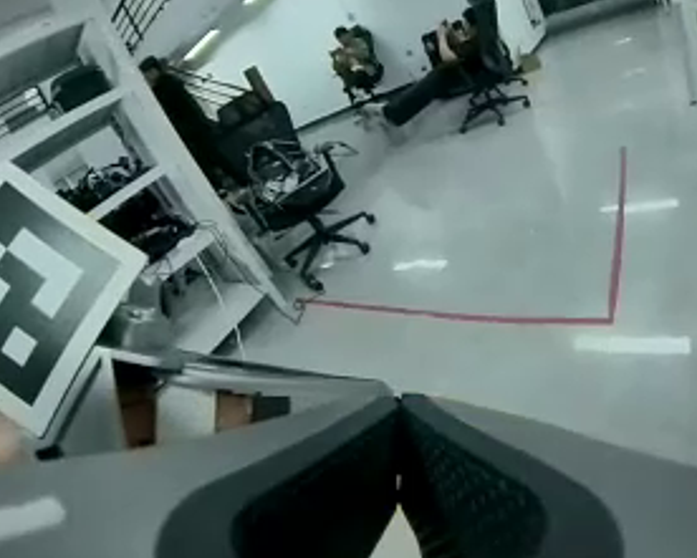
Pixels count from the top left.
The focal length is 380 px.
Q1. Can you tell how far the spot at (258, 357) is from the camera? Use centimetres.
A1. 200.1 centimetres

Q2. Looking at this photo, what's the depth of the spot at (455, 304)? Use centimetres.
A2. 153.5 centimetres

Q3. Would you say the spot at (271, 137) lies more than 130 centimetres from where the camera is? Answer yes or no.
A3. yes

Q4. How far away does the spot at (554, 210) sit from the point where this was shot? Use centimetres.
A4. 163.5 centimetres

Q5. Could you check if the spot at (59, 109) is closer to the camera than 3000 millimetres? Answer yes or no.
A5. yes

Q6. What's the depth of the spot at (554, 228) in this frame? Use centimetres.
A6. 154.5 centimetres

